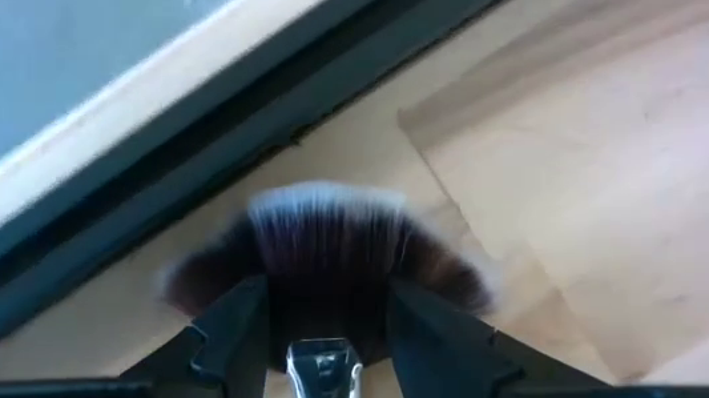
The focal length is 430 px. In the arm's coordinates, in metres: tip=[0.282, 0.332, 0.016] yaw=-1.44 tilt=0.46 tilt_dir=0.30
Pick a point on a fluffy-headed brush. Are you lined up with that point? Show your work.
Fluffy-headed brush: at (330, 236)
Going straight down, the gripper lands at: (333, 293)
Error right in the picture ~ -0.001 m
Error up in the picture ~ 0.014 m
Picture right, in the arm's axes = (cos(yaw), sin(yaw)) = (cos(-1.44), sin(-1.44)) = (0.130, -0.991)
Picture up, in the arm's axes = (-sin(yaw), cos(yaw)) = (0.991, 0.130)
Move = error right * picture right + error up * picture up = -0.001 * (0.130, -0.991) + 0.014 * (0.991, 0.130) = (0.014, 0.003) m
New position = tip + move = (0.282, 0.332) + (0.014, 0.003) = (0.296, 0.335) m
Length of the move = sqrt(0.014**2 + 0.003**2) = 0.014 m
Lined up (within 0.02 m)? 0.014 < 0.02, so yes
